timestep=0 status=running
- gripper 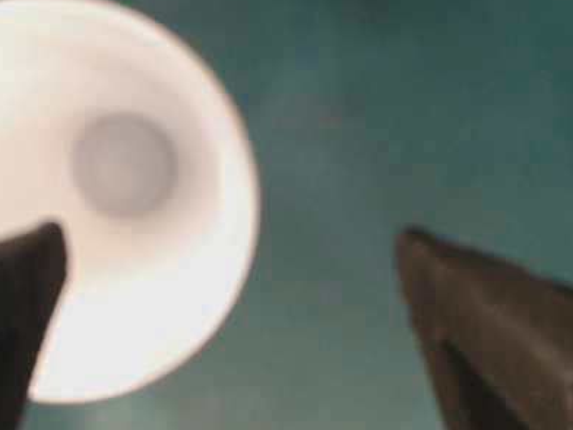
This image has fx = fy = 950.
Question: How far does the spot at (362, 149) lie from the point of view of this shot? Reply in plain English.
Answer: It's about 27.4 cm away.

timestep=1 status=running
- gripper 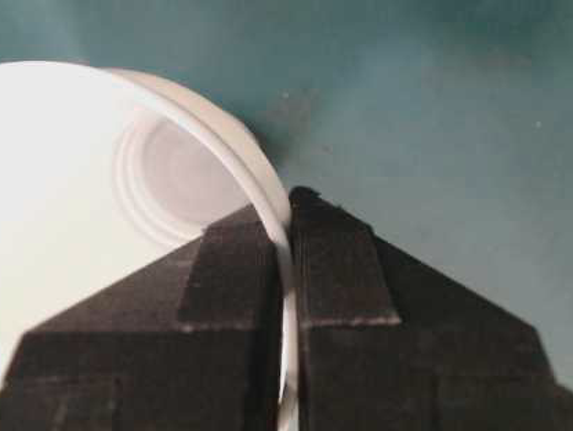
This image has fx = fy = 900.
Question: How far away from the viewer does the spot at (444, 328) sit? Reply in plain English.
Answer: 9.0 cm, roughly.

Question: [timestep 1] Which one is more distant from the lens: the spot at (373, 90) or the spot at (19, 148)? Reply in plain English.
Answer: The more distant is the spot at (373, 90).

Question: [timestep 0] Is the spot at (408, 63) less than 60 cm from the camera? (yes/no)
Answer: Yes.

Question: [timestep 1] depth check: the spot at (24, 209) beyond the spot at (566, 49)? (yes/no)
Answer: No.

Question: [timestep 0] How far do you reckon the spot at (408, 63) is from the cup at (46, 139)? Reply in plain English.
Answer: Estimated: 10.4 cm.

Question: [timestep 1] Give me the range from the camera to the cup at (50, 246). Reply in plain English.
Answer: About 17.1 cm from the camera.

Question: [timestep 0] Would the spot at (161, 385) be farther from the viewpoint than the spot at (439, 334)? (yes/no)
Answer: Yes.

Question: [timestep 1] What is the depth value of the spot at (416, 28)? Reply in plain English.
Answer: I'd estimate 21.0 cm.

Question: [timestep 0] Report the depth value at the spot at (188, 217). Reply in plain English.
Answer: Its depth is about 26.3 cm.

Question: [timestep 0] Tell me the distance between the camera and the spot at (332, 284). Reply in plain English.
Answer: It's 28.0 cm away.

